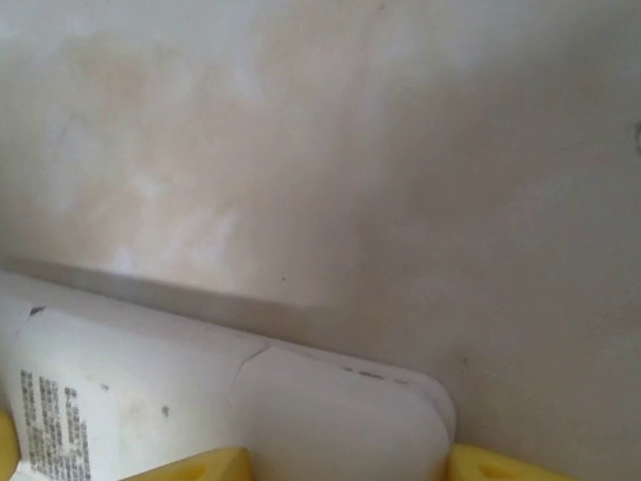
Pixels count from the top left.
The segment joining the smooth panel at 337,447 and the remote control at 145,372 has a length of 0.040 m.
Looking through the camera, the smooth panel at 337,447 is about 0.082 m away.
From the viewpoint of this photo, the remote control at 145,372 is 0.100 m away.
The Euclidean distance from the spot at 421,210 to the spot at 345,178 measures 0.015 m.
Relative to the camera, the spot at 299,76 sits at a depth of 0.097 m.
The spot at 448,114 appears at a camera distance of 0.085 m.
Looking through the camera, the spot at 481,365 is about 0.089 m away.
